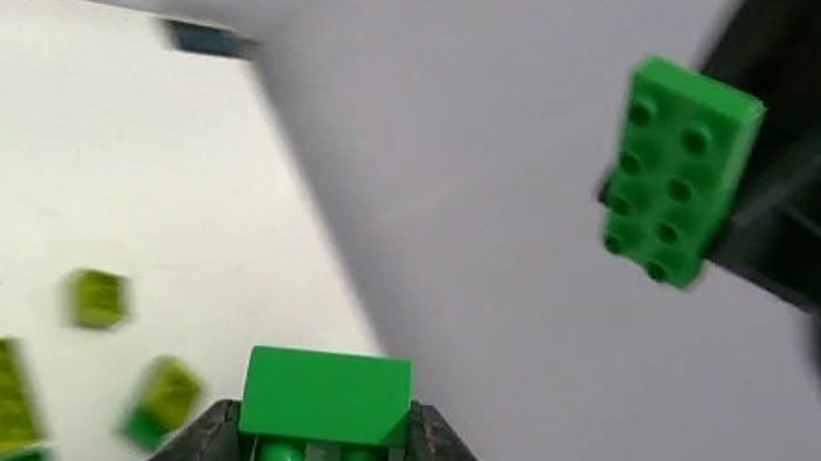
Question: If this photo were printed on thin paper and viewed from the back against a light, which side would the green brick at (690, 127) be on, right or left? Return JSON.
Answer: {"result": "left"}

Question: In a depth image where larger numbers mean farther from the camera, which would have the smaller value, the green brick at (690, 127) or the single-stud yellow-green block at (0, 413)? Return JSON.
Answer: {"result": "the green brick"}

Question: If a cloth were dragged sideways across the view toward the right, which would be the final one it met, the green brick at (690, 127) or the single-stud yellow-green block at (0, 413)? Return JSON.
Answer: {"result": "the green brick"}

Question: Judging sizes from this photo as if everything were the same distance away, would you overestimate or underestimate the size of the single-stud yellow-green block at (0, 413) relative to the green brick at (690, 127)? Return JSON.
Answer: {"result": "underestimate"}

